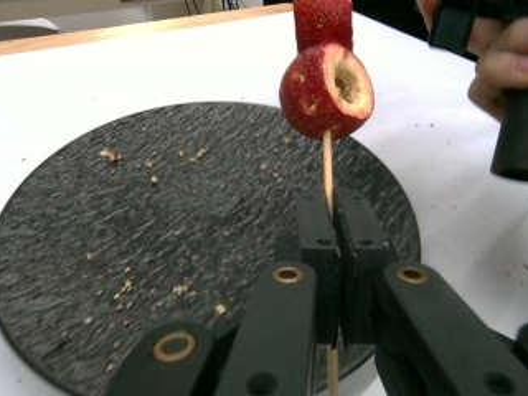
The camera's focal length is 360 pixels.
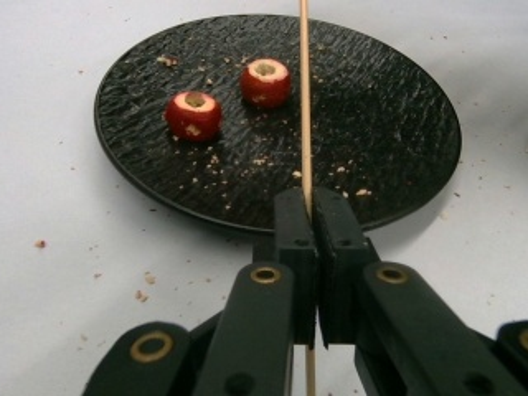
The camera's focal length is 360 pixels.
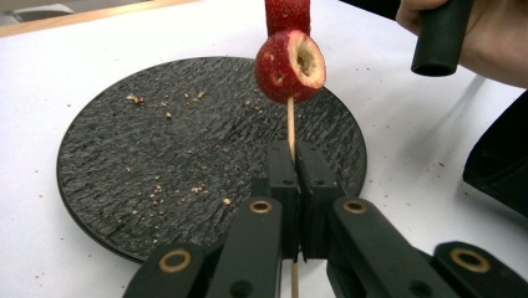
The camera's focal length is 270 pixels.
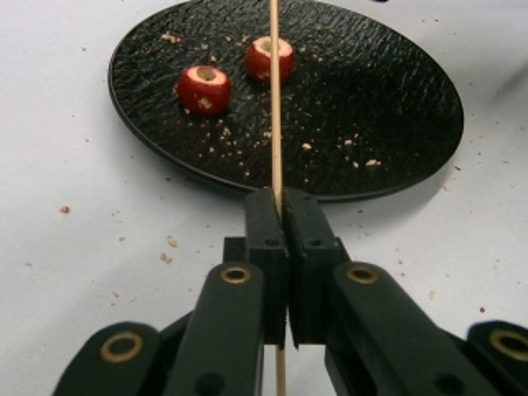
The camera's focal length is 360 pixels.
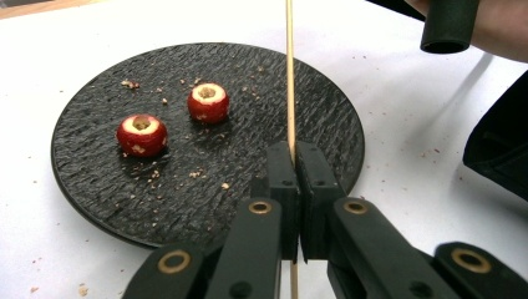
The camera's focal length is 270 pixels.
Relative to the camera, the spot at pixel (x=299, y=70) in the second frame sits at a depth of 25.4 centimetres.
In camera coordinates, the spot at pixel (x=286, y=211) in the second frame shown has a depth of 9.5 centimetres.
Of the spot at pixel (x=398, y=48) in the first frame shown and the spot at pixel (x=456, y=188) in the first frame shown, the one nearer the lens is the spot at pixel (x=456, y=188) in the first frame shown.
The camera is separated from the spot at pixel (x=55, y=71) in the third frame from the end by 26.8 centimetres.
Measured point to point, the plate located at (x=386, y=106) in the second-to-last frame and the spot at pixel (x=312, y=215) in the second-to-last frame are 16.1 centimetres apart.
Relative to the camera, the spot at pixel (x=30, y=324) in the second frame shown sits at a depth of 13.8 centimetres.
